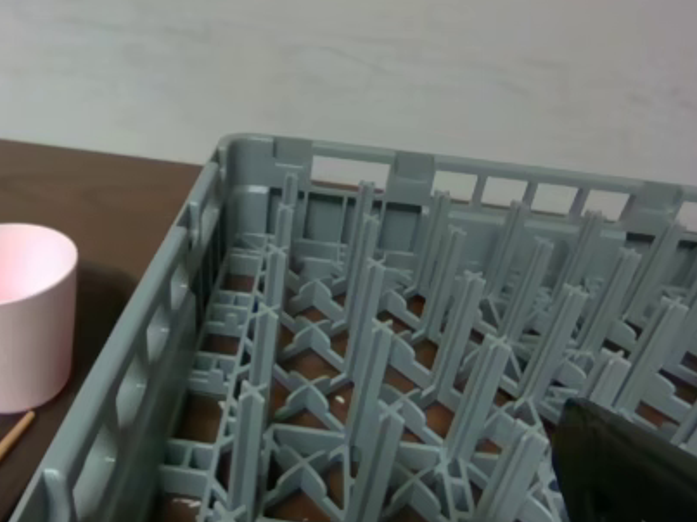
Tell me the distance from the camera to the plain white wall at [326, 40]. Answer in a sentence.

I'd estimate 0.551 m.

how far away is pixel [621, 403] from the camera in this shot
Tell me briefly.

Close to 0.357 m.

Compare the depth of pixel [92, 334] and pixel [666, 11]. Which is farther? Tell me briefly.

Pixel [666, 11], by depth.

